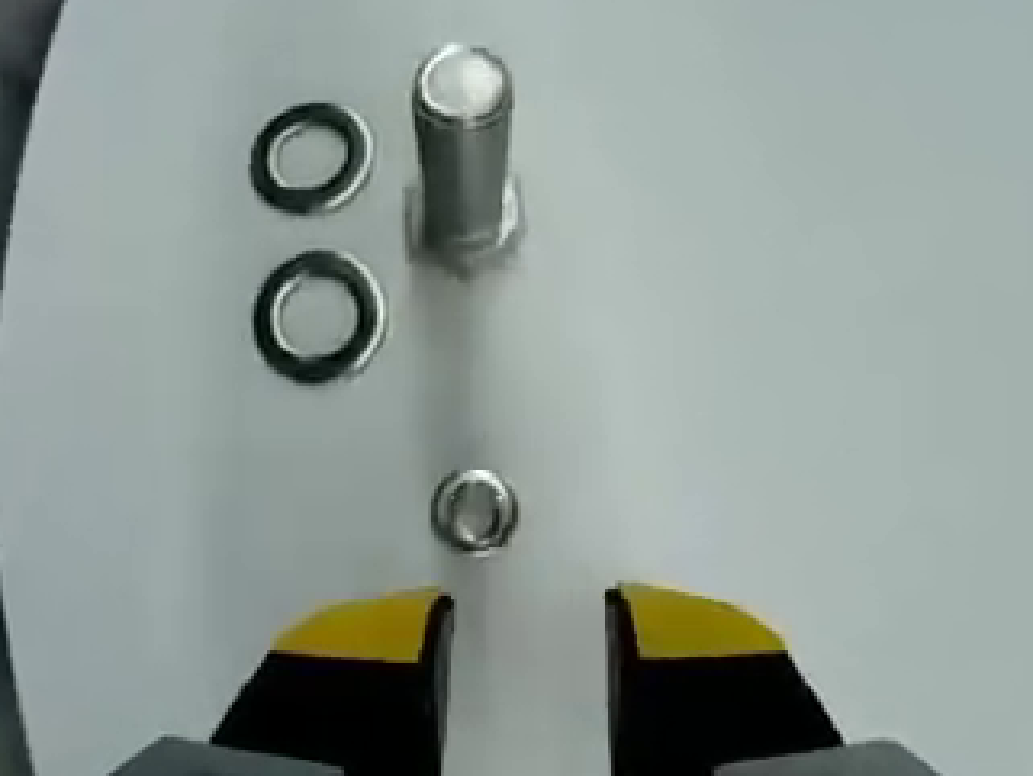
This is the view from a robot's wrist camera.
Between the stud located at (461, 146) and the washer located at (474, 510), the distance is 8.9cm.
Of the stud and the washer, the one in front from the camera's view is the stud.
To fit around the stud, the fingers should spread 1.7cm.
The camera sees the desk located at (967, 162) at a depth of 20.2cm.
